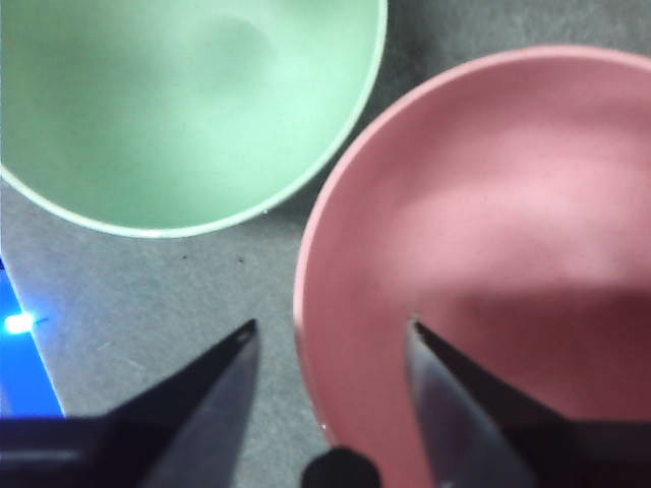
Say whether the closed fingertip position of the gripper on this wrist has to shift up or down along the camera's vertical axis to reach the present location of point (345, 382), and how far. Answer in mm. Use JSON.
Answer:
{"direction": "down", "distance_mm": 21}

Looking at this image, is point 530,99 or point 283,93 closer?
point 530,99

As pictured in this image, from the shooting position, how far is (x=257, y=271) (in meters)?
0.218

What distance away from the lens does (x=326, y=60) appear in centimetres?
18.7

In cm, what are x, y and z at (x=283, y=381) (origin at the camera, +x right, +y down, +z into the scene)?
(-2.4, 6.6, 21.8)

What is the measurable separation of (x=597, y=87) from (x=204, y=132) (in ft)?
0.513

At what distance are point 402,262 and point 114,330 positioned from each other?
0.141 m

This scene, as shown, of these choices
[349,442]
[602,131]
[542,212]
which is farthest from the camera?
[542,212]

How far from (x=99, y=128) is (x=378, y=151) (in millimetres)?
117

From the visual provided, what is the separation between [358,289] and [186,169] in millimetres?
87

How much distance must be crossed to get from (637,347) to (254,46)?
0.205 meters

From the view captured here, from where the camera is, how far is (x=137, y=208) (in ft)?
0.506

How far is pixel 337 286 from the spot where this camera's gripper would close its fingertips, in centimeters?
3.0

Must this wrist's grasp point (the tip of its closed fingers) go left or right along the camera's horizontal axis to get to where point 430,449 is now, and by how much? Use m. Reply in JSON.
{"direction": "right", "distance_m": 0.023}

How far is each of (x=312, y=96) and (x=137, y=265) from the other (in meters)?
0.115

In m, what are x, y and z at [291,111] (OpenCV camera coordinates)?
(-0.019, -0.059, 0.205)

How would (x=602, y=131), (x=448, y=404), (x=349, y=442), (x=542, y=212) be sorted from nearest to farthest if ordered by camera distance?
(x=448, y=404)
(x=349, y=442)
(x=602, y=131)
(x=542, y=212)

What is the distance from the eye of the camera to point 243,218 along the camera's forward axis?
13.6 cm

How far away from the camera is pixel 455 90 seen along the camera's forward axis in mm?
130

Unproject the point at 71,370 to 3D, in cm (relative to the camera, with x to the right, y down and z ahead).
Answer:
(-12.6, 6.2, 22.1)

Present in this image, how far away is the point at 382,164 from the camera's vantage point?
0.490 feet

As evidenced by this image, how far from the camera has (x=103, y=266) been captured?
221 mm

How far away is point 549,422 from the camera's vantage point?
69 mm

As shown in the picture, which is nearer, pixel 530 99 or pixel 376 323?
pixel 530 99

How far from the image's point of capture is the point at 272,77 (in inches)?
8.33

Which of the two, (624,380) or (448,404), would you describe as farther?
(624,380)

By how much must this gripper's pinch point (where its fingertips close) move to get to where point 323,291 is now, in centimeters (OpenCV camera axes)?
(-0.3, -1.0, 1.4)
